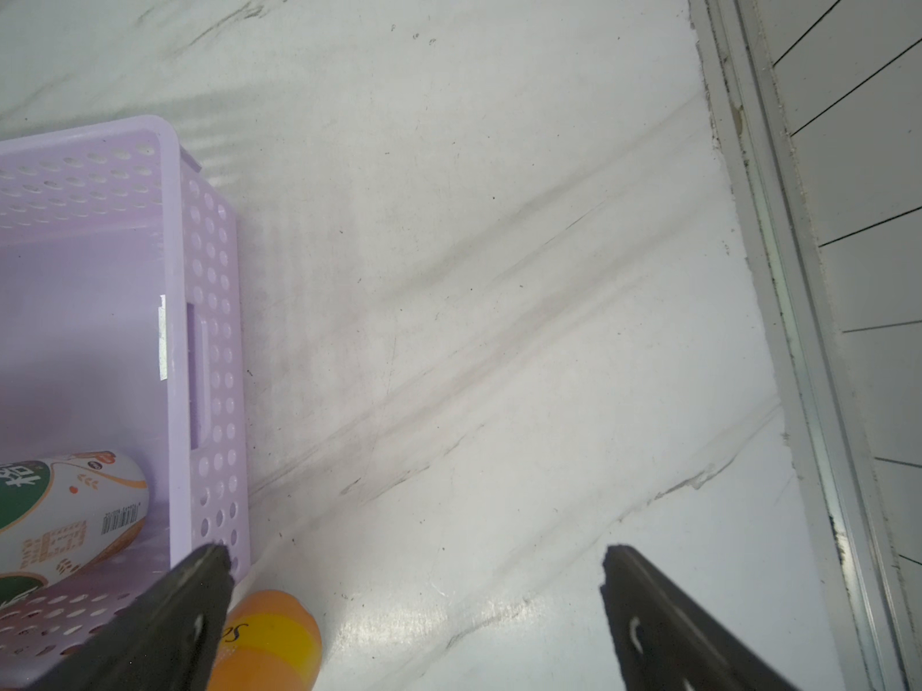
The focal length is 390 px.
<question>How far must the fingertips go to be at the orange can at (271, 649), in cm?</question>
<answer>16cm.</answer>
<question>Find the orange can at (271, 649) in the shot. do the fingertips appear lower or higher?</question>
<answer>Higher.</answer>
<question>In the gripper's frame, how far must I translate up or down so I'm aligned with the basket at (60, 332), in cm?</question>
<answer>Down 3cm.</answer>
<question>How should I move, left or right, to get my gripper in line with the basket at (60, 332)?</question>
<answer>Left.</answer>
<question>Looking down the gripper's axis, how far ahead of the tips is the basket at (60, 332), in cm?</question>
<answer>19cm.</answer>
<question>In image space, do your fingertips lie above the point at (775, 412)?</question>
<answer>No.</answer>
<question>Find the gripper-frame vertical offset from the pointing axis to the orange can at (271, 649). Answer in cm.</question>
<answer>Down 13cm.</answer>
